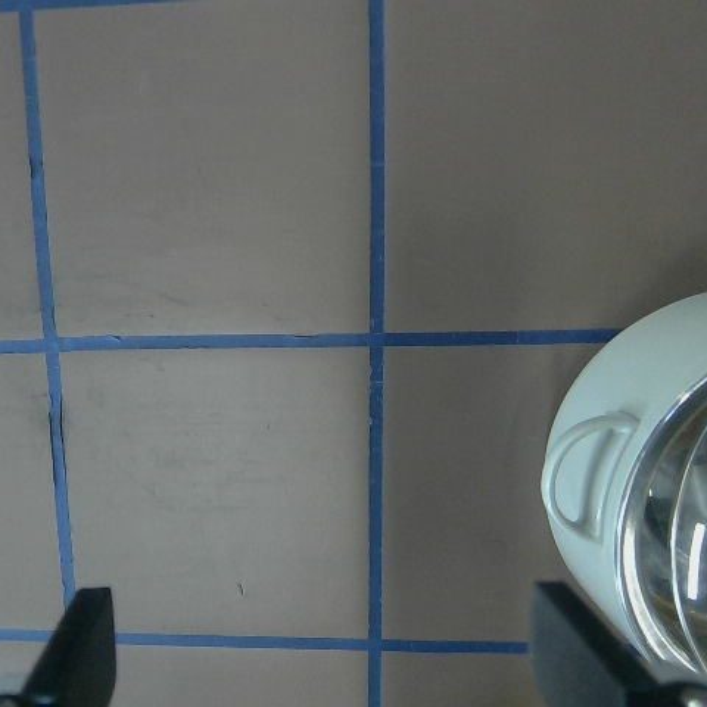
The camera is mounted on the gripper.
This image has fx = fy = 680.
Q1. I'm aiming for the lid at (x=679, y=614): left or right from here?
A1. right

Q2. If the end effector travels 36 cm straight along where it's pointed, does it stop short of the lid? Yes or no?
A2. no

Q3. Gripper-frame vertical error to the lid, in cm?
A3. 12.7 cm down

